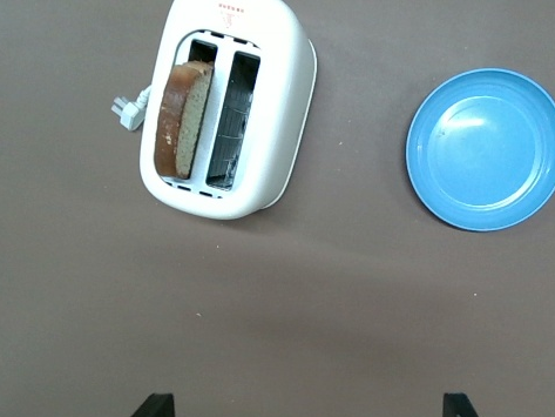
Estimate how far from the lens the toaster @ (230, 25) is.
16.2 inches
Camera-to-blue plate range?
22.4 inches
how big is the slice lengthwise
4.0 inches
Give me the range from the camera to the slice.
15.0 inches
